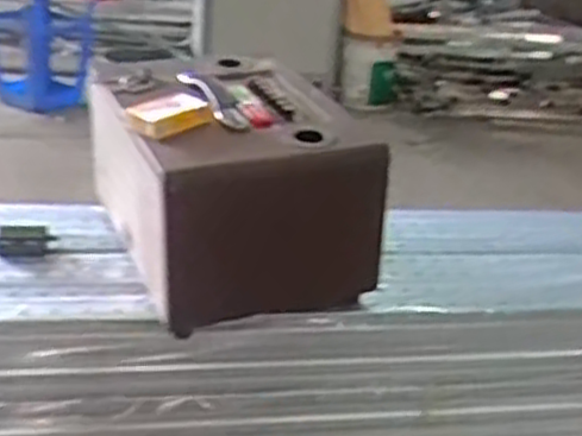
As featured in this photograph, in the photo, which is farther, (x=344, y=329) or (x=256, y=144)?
(x=344, y=329)

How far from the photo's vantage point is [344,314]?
3.762 feet

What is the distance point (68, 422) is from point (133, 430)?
0.259 ft

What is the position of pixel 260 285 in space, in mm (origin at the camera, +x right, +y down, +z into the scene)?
(-37, 81, 1076)

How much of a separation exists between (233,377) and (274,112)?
1.093ft

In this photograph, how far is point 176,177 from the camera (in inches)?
36.45

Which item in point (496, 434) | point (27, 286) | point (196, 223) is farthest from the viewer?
point (496, 434)

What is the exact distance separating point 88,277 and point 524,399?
24.23 inches

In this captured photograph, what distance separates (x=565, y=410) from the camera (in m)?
1.257

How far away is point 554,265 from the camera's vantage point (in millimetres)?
1297

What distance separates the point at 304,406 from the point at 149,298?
25.9 cm

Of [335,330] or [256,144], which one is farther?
[335,330]

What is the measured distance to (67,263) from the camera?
116.7 centimetres

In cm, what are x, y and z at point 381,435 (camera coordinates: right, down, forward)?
(12.3, 29.5, 121.1)

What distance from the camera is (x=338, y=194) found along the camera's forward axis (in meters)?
1.029

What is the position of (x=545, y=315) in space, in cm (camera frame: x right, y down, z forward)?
(35.1, 13.5, 121.9)

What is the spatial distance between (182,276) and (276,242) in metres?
0.114

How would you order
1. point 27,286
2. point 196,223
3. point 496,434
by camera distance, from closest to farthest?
point 196,223
point 27,286
point 496,434

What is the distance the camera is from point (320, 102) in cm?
113.2

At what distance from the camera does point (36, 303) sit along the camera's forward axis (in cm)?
106.8

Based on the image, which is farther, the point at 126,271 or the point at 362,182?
the point at 126,271

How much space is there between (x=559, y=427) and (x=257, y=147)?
61.7cm

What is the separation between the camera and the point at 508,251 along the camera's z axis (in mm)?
1310
